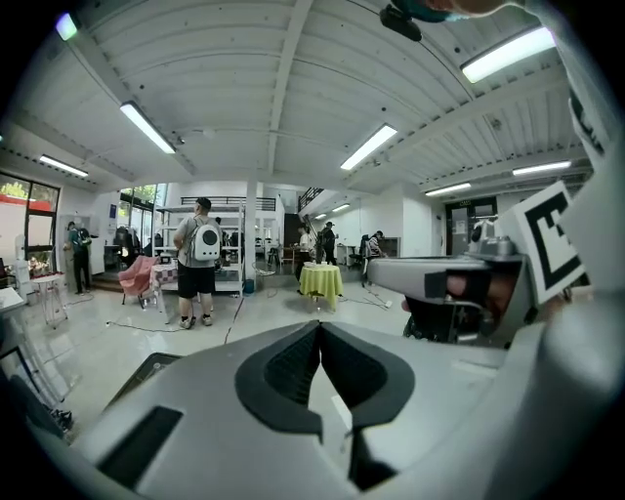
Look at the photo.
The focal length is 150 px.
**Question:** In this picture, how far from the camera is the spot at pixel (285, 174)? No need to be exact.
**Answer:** ~3.4 m

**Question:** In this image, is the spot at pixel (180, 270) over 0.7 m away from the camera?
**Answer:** yes

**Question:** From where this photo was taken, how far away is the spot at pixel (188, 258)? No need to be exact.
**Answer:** ~1.4 m

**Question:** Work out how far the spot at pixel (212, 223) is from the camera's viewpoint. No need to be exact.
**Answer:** ~1.6 m

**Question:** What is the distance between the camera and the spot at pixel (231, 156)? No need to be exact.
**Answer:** ~2.5 m

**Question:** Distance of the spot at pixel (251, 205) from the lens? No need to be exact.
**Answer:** ~3.2 m

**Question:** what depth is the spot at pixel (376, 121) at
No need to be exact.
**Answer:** ~1.6 m

